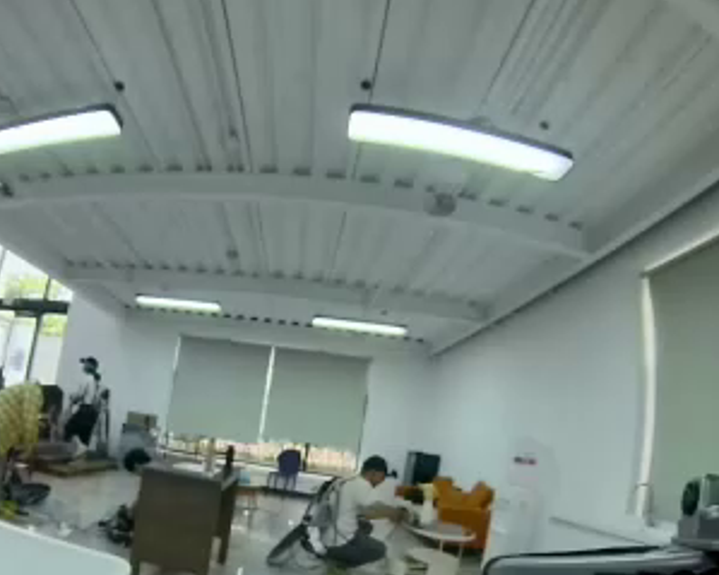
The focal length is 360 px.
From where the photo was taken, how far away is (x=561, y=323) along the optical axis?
11.755 feet

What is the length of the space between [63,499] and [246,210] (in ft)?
10.961

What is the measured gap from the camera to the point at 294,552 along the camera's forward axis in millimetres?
2360

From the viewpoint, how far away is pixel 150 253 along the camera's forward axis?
3.923 metres

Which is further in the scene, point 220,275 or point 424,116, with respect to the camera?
point 220,275

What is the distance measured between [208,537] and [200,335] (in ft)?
12.138

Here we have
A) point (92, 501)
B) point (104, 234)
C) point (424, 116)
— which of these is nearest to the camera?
point (424, 116)

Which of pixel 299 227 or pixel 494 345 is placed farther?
pixel 494 345

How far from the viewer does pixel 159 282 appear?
167.08 inches

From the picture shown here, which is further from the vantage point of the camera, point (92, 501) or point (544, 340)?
point (544, 340)

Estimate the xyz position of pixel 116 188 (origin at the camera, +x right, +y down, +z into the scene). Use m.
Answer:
(-1.803, -0.888, 2.527)

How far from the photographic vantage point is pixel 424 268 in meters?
4.101

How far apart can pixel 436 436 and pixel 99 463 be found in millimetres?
5072

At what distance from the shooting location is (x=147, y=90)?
1.972 m

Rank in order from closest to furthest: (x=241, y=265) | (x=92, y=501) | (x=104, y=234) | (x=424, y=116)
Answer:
1. (x=424, y=116)
2. (x=92, y=501)
3. (x=104, y=234)
4. (x=241, y=265)

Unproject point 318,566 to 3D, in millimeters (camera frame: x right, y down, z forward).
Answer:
(-203, 2161, 2334)

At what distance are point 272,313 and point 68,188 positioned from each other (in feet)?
9.983

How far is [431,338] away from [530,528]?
309.5 centimetres

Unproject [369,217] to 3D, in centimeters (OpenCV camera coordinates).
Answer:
(8.8, -59.3, 330.7)

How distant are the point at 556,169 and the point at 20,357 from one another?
242.02 inches

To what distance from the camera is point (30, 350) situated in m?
3.773

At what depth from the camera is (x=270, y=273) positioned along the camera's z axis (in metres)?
4.385

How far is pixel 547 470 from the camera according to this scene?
3.112m
